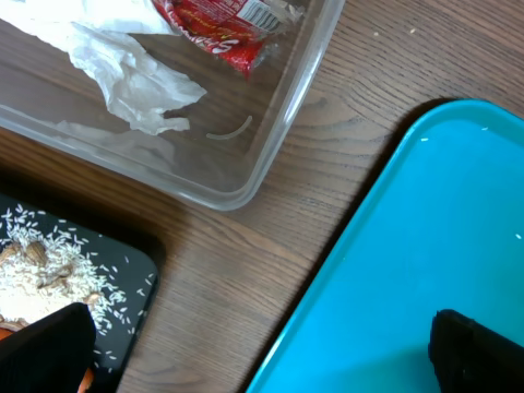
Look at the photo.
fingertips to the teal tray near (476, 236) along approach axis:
177 millimetres
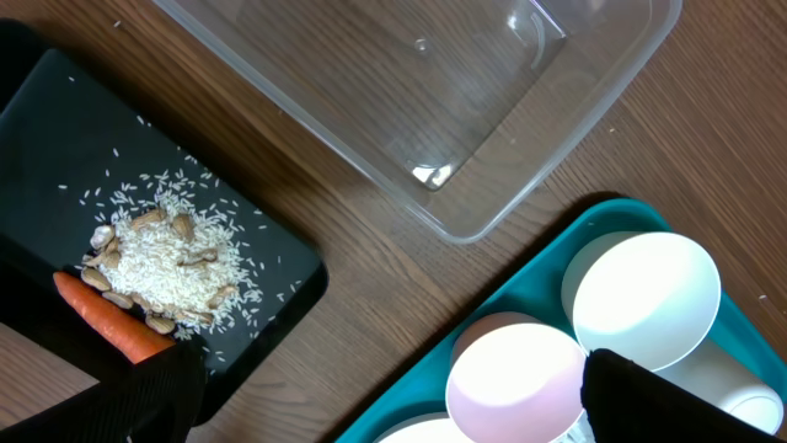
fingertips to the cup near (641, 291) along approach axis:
214 millimetres
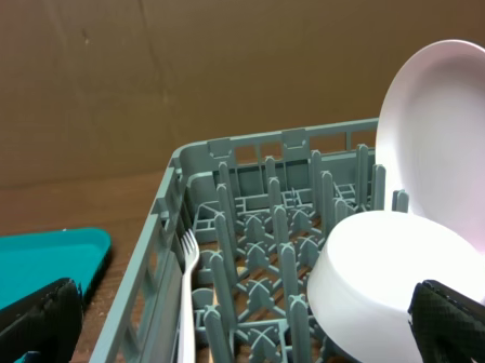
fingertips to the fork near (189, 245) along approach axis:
226 millimetres
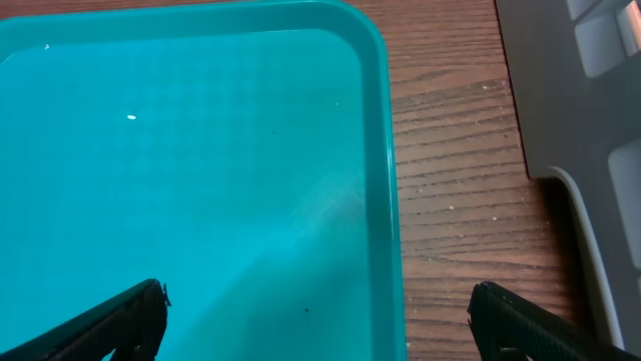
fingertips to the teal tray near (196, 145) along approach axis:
132 millimetres
